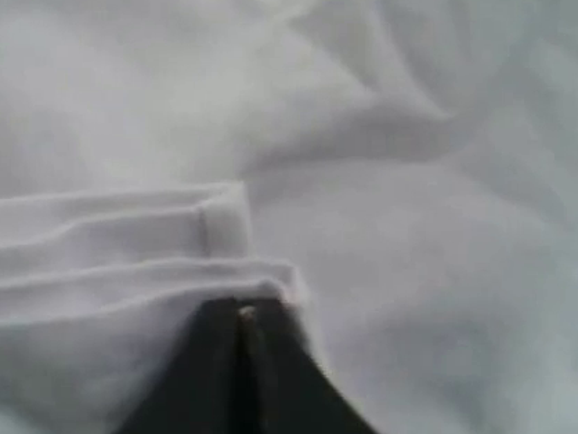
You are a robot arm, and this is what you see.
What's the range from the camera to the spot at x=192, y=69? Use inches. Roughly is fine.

It's roughly 5 inches from the lens.

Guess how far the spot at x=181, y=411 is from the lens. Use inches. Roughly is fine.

It's roughly 3 inches from the lens.

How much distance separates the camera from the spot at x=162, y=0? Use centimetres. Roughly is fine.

Roughly 14 centimetres from the viewpoint.

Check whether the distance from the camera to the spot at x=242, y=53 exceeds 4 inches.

Yes

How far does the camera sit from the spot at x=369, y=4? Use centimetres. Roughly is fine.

Roughly 15 centimetres.

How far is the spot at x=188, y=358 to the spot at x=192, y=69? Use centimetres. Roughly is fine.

It comes to 7 centimetres.

